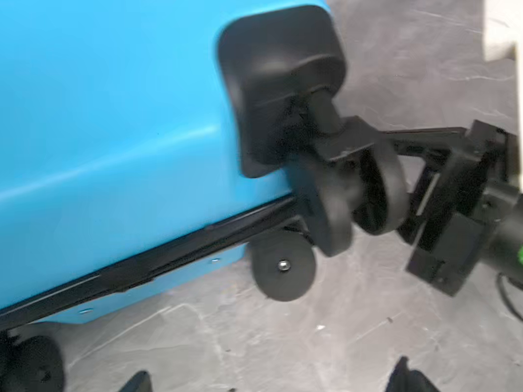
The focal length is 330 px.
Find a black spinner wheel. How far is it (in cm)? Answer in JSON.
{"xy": [281, 256], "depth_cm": 31.0}
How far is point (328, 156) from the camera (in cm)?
15.4
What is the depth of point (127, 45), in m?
0.15
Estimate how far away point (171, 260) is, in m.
0.20
